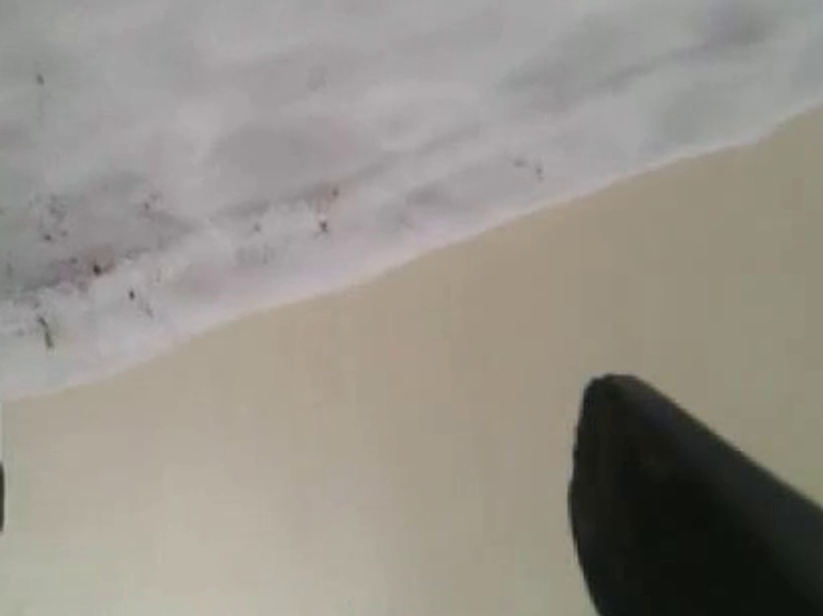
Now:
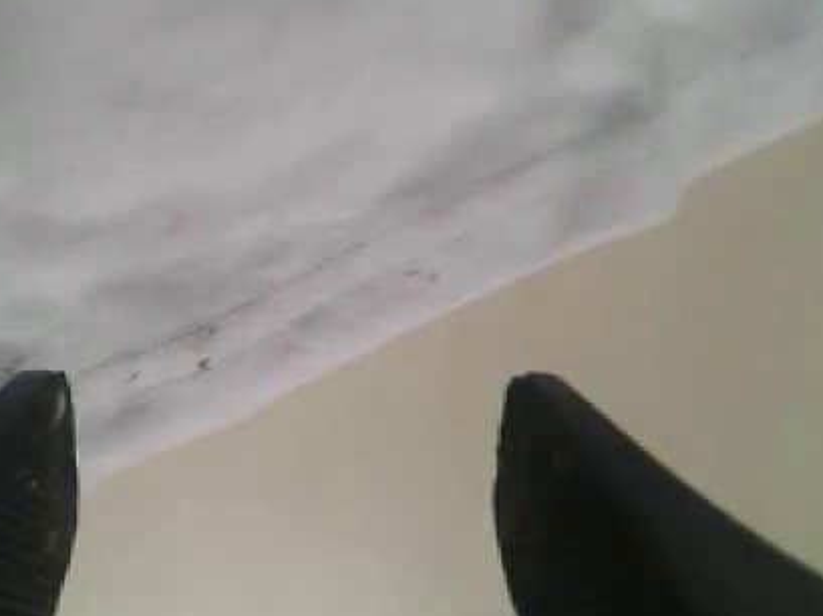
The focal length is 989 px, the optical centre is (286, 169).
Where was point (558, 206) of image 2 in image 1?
[664, 115]
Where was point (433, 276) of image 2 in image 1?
[540, 169]
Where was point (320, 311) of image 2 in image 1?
[434, 188]
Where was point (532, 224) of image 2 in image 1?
[637, 130]
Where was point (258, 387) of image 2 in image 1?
[366, 254]
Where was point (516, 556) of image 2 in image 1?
on the gripper
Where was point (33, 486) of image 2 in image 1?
on the gripper
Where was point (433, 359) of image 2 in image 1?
[526, 249]
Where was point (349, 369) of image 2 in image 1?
[450, 248]
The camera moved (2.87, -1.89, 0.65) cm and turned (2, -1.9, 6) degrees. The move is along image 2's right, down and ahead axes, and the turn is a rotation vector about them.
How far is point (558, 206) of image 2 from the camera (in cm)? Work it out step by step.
Match in image 1: (664, 115)
Lens distortion: small
Corrected for the turn = (664, 115) rotated by (-2, 1.9, -6) degrees = (695, 108)
Shift in x = 695 − 558 = 137 px
Pixels from centre = 695 − 286 = 409 px
Depth = (focal length × move right − pixels from centre × move ahead) ÷ shift = (989 × 2.87 − 409 × 0.65) ÷ 137 = (2838.43 − 265.85) ÷ 137 = 2572.58 ÷ 137 = 18.8 cm
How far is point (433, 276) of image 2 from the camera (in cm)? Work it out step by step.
Match in image 1: (540, 169)
Lens distortion: small
Corrected for the turn = (540, 169) rotated by (-2, 1.9, -6) degrees = (576, 175)
Shift in x = 576 − 433 = 143 px
Pixels from centre = 576 − 286 = 290 px
Depth = (focal length × move right − pixels from centre × move ahead) ÷ shift = (989 × 2.87 − 290 × 0.65) ÷ 143 = (2838.43 − 188.5) ÷ 143 = 2649.93 ÷ 143 = 18.5 cm
